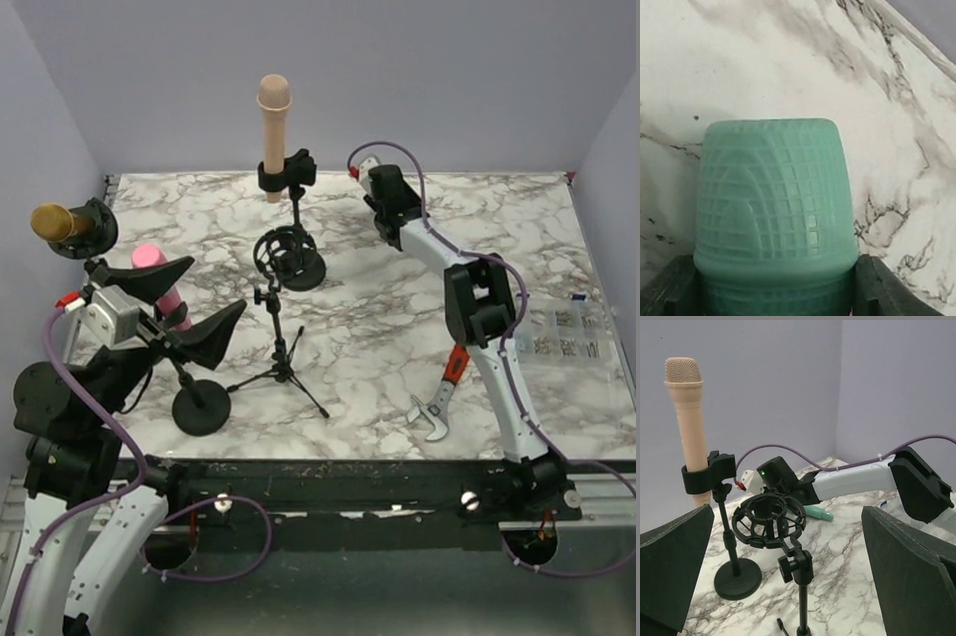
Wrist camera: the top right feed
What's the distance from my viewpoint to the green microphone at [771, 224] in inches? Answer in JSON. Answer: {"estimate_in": 4.3}
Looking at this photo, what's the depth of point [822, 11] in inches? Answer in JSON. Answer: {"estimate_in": 7.9}
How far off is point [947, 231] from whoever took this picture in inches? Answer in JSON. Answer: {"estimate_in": 10.0}
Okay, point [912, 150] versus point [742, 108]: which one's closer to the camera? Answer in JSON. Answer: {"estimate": "point [742, 108]"}
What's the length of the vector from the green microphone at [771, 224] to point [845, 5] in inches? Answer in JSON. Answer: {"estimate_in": 5.1}
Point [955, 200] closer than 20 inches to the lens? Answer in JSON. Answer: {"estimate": true}
